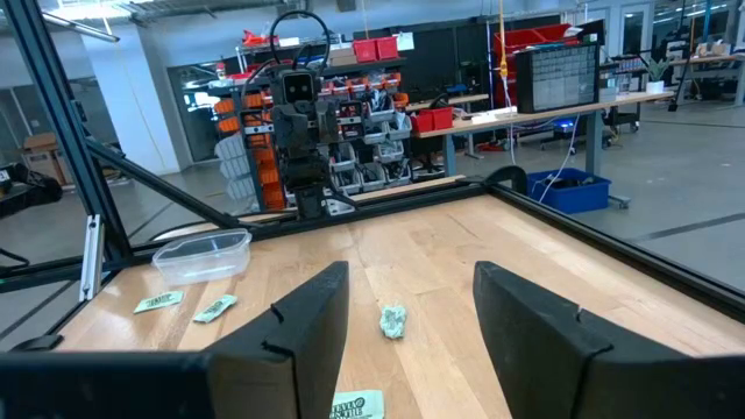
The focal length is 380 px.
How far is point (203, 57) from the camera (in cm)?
481.5
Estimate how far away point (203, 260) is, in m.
0.550
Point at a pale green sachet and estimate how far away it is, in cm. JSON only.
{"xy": [226, 302], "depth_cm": 50.3}
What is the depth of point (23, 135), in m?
4.314
